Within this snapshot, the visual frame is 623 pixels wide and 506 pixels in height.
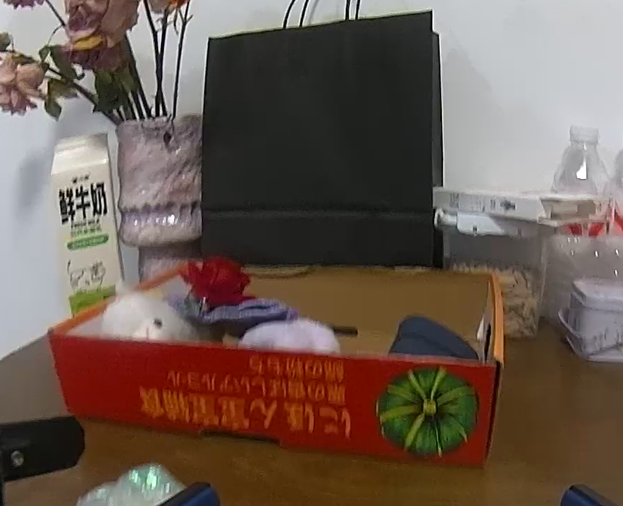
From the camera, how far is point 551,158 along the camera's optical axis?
555 millimetres

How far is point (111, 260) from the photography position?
23.82 inches

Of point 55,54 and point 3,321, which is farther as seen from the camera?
point 3,321

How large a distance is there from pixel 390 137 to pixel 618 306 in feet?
0.883

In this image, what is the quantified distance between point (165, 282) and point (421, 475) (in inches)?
13.55

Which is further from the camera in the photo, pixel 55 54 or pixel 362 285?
pixel 55 54

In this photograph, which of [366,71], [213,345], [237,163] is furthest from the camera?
[237,163]

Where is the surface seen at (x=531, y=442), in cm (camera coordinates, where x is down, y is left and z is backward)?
(12.3, -14.5, -30.9)

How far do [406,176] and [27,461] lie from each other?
0.416 metres

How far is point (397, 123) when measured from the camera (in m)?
0.489

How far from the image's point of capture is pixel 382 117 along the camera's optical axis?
49.4 cm

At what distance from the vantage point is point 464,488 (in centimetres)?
26.7

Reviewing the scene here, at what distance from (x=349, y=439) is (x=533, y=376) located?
0.643 feet

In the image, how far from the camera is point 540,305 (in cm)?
49.5

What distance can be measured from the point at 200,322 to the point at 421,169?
0.250 m

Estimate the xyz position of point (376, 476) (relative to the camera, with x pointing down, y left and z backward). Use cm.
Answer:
(13.1, -3.7, -28.7)

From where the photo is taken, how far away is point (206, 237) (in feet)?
1.910

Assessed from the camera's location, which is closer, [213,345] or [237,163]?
[213,345]

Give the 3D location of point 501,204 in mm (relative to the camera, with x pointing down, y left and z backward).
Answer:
(-50, -172, -460)

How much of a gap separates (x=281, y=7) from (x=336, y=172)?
0.271m

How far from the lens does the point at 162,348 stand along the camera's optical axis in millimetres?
332

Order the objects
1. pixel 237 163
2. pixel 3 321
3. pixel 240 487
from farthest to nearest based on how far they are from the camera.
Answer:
pixel 3 321, pixel 237 163, pixel 240 487

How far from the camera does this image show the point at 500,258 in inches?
19.44
